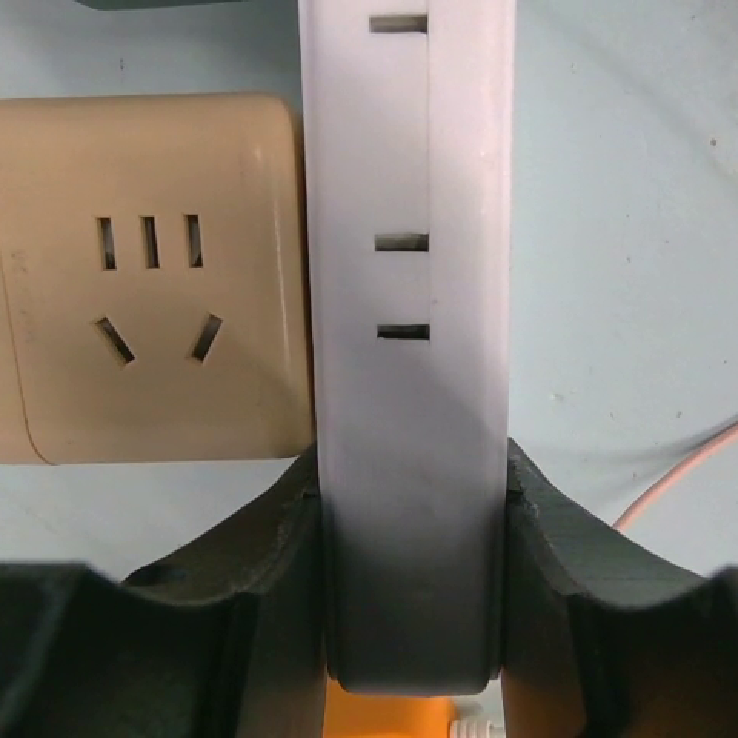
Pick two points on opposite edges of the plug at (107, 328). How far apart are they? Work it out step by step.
Physical size ≈ 5.2 cm
Edges: (97, 98), (113, 461)
Size in pixels = √((113 − 97)² + (461 − 98)²) = 363 px
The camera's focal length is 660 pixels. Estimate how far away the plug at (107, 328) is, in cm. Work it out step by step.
Depth = focal length × physical size ÷ size in pixels = 660 × 5.2 ÷ 363 = 9.5 cm
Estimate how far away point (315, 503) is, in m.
0.10
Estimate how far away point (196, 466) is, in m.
0.20
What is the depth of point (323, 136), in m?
0.09
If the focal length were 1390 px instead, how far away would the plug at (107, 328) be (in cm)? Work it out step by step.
Depth = focal length × physical size ÷ size in pixels = 1390 × 5.2 ÷ 363 = 19.9 cm
